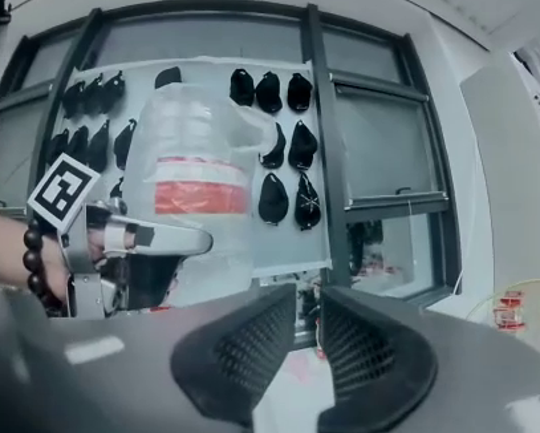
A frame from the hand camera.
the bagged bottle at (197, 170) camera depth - 14.3 inches
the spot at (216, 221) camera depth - 15.0 inches
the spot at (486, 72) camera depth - 23.0 inches
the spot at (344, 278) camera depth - 37.7 inches
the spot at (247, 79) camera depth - 38.9 inches
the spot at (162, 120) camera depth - 14.3 inches
